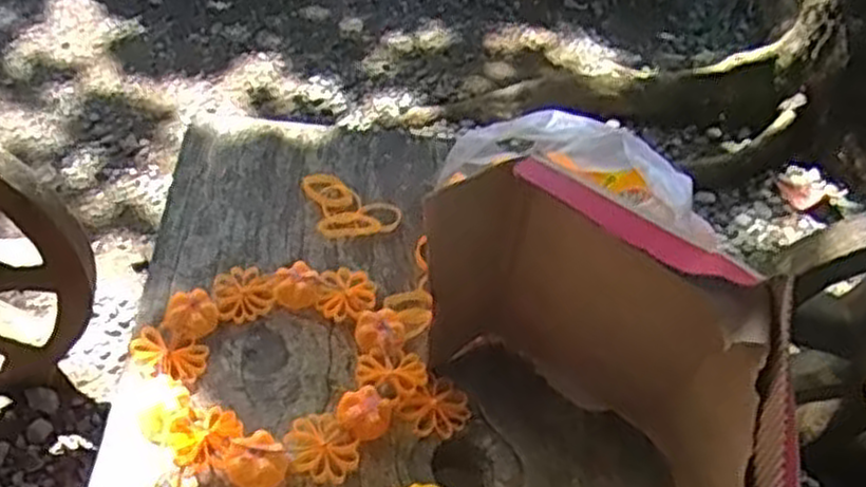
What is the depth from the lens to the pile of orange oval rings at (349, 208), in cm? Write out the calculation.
Edges: (301, 182), (397, 228)
Actual size parallel to the image plane ≈ 12.2 cm
Apparent size = √((397 − 301)² + (228 − 182)²) = 106 px
Focal length ≈ 820 px
Distance from the camera = focal length × actual size ÷ apparent size = 820 × 12.2 ÷ 106 = 94.4 cm
